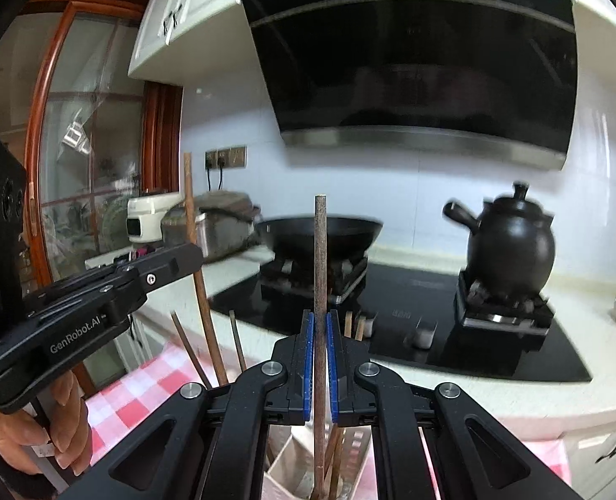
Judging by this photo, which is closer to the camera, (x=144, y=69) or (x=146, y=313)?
(x=146, y=313)

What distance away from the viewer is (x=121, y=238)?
116.2 centimetres

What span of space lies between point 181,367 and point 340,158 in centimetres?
77.5

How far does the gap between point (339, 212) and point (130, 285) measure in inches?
32.59

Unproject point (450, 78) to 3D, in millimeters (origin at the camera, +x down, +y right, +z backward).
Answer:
(-430, 345, -460)

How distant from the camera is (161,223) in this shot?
75.8 centimetres

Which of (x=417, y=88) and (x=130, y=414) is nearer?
(x=130, y=414)

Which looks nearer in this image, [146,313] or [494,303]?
[494,303]

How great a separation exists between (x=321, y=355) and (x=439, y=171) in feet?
2.520

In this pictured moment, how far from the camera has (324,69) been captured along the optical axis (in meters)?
0.581

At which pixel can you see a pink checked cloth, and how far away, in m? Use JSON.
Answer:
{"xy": [125, 401], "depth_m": 0.326}

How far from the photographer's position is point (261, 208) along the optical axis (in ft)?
3.372

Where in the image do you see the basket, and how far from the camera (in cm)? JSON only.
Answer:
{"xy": [288, 468], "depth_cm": 18.7}

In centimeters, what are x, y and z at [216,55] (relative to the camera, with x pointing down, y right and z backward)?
(-81.8, -39.3, -80.8)

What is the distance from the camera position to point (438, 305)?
0.501 metres

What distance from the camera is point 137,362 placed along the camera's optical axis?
79.4 cm

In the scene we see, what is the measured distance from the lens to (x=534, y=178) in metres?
0.552

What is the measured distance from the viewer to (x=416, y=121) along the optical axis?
1.932ft

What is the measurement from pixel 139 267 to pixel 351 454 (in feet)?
0.762
